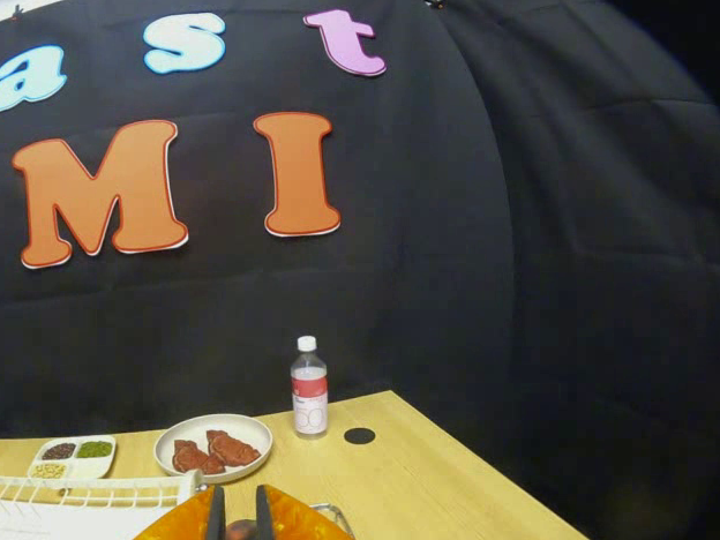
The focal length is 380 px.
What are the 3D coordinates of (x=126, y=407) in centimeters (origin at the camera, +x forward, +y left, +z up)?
(60.2, 45.9, -31.4)

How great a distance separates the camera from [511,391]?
0.886 m

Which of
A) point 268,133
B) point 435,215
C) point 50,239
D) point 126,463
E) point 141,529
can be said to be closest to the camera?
point 141,529

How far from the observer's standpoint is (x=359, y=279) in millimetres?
797

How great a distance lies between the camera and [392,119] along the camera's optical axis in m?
0.830

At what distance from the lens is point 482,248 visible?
86.8 centimetres

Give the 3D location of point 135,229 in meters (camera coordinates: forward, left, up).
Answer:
(0.608, 0.403, 0.102)

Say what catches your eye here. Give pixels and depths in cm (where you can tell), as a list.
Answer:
- wooden table [467,525]: 33.0 cm
- water bottle [308,388]
- basket [336,511]

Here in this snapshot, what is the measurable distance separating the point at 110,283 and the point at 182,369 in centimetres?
24.5

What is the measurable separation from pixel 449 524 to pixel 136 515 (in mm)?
389

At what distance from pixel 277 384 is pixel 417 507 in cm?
44.1

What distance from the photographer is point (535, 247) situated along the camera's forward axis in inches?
33.13

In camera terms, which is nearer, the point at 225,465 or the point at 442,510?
the point at 442,510

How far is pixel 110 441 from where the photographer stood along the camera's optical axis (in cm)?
47.4

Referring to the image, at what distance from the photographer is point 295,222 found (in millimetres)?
736

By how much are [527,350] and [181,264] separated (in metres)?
0.815

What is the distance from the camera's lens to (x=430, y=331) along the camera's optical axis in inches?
33.68

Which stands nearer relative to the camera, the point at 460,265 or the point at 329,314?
the point at 329,314
